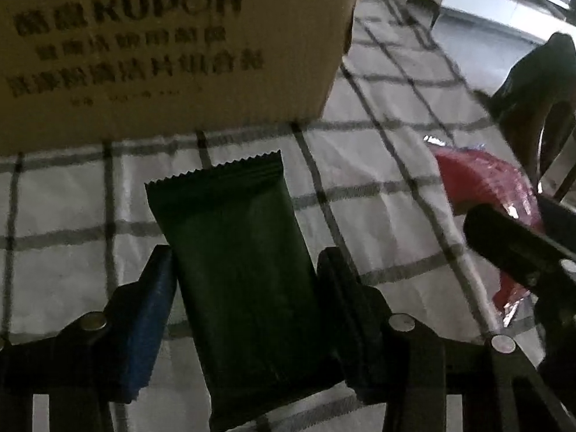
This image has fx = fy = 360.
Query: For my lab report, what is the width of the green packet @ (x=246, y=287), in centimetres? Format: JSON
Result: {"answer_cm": 4.4}
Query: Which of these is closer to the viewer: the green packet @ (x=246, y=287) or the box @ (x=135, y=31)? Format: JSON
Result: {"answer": "green packet"}
